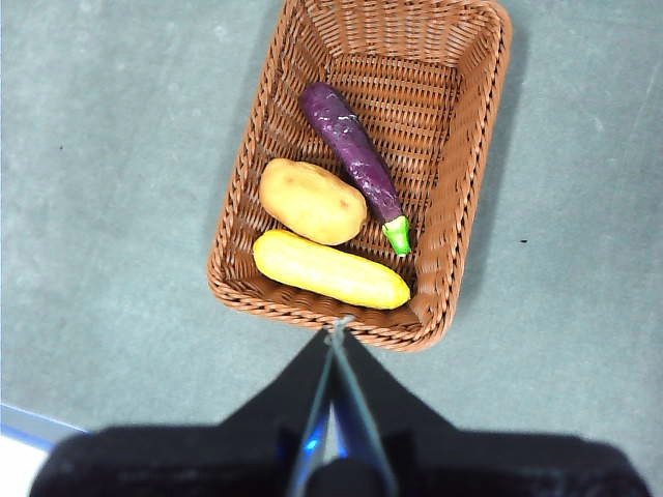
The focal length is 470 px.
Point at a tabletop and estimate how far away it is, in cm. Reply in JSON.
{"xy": [103, 207], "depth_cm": 45.9}
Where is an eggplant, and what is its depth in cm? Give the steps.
Location: (352, 154)
Edge pixels: (310, 85), (409, 235)
Size in pixels = sqrt((409 - 310)^2 + (235 - 85)^2) = 180 px
True size ≈ 15.3 cm
Distance from the camera = focal length * true size / size in pixels = 470 * 15.3 / 180 = 40.0 cm
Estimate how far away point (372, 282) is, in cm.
36.1
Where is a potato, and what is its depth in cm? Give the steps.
Location: (312, 200)
Edge pixels: (261, 176), (362, 227)
Size in pixels = sqrt((362 - 261)^2 + (227 - 176)^2) = 113 px
True size ≈ 9.0 cm
Distance from the camera = focal length * true size / size in pixels = 470 * 9.0 / 113 = 37.4 cm
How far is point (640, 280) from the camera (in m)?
0.382
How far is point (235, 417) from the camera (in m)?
0.080
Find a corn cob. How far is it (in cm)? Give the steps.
Location: (332, 269)
Edge pixels: (253, 246), (407, 300)
Size in pixels = sqrt((407 - 253)^2 + (300 - 246)^2) = 163 px
True size ≈ 13.1 cm
Distance from the camera = focal length * true size / size in pixels = 470 * 13.1 / 163 = 37.8 cm
